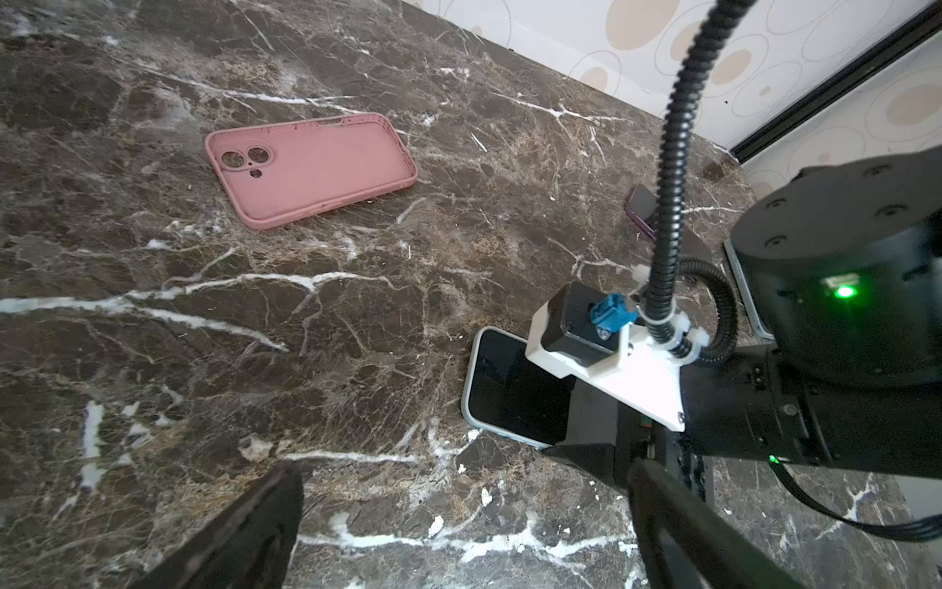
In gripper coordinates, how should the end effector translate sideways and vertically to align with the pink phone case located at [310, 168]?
12 cm left / 5 cm up
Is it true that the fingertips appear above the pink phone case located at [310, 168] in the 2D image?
no
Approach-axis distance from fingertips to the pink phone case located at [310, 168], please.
about 22 cm
